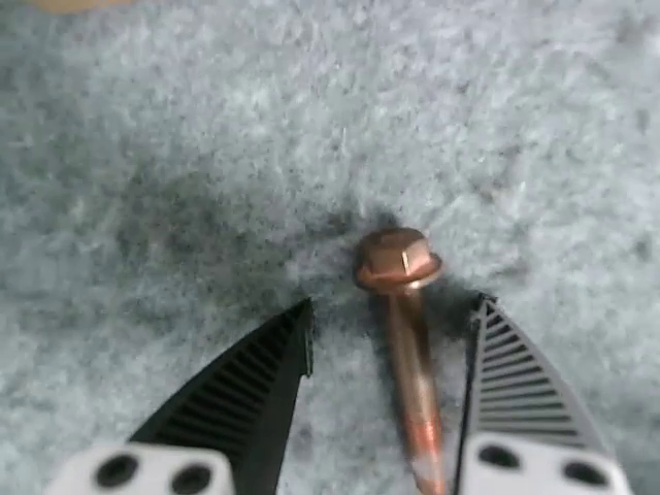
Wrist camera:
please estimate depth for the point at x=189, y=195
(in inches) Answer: 4.3 inches
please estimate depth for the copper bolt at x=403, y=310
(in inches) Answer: 4.3 inches
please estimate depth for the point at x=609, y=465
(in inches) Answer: 2.6 inches
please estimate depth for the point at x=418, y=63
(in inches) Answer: 4.1 inches
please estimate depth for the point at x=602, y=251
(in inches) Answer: 4.5 inches
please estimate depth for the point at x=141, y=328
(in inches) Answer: 4.6 inches
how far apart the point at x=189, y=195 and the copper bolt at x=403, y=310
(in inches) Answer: 2.3 inches
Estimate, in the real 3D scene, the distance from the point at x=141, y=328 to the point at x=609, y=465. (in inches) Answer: 4.0 inches
